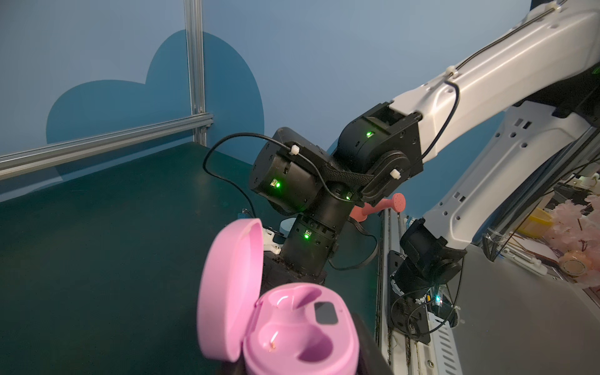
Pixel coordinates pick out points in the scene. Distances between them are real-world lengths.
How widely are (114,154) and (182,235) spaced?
31.4 centimetres

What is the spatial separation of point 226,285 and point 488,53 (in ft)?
0.997

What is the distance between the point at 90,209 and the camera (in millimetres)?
416

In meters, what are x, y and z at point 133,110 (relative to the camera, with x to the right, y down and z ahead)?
(-0.419, -0.225, 0.544)

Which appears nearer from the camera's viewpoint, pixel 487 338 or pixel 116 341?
pixel 116 341

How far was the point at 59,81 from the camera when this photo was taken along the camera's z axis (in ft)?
1.340

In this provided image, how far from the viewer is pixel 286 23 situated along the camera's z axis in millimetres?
532

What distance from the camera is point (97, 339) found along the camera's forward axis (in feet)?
0.863

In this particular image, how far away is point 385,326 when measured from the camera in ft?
1.196

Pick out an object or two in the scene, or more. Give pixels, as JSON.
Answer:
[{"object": "pink charging case", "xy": [292, 324]}]

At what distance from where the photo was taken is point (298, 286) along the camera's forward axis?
89mm

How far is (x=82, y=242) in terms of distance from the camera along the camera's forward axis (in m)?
0.359

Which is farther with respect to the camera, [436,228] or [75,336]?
[436,228]

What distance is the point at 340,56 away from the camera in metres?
0.527

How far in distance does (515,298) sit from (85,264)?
2.868 feet

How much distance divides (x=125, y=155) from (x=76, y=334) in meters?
0.439

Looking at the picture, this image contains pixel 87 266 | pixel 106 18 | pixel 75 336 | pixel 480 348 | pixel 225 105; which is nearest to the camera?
pixel 75 336

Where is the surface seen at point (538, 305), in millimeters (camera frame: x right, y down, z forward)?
(579, 224, 497)
